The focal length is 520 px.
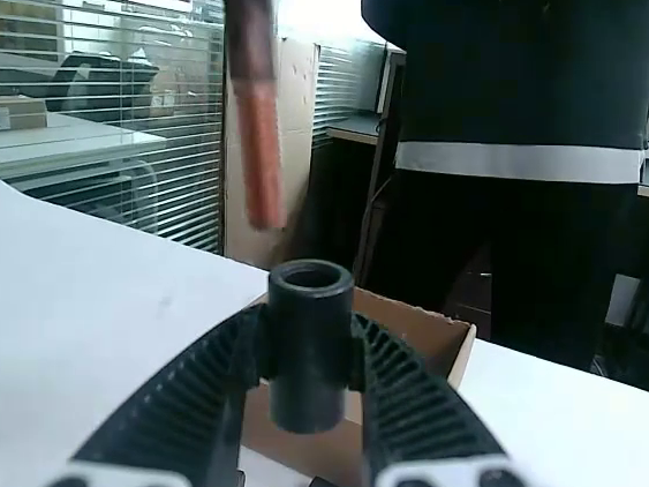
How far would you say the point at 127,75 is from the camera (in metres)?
0.938

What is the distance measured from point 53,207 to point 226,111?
49.5cm

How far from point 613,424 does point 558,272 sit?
16.59 inches

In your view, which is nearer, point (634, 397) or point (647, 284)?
point (634, 397)

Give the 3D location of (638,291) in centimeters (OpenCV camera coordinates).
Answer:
(96.1, 14.7, 159.9)

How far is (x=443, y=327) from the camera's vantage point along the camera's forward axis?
403mm

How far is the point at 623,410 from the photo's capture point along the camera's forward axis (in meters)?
0.404

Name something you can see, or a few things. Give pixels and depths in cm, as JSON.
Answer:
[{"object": "sleeve", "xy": [311, 343], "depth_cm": 12.4}]

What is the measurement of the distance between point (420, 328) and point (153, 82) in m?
0.771

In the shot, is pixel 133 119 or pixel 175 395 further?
pixel 133 119

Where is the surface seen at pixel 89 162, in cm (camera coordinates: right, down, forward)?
(-41.5, -14.4, 92.3)

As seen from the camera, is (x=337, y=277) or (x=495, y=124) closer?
(x=337, y=277)

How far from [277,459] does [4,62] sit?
802 mm

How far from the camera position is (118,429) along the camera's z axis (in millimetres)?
88

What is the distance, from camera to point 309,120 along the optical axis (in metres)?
1.394

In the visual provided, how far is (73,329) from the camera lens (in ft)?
1.365

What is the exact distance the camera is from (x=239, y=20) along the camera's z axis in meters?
0.113

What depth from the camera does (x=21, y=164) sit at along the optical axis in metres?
0.829
